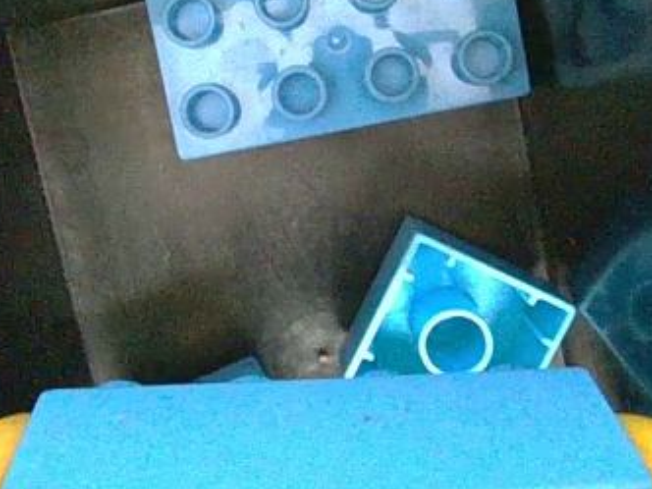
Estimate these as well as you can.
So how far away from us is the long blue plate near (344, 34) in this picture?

Somewhere near 5.1 inches.

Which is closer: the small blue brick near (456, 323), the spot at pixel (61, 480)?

The spot at pixel (61, 480), I think.

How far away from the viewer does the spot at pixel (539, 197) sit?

It's 6.1 inches away.

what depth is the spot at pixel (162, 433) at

3.1 inches.

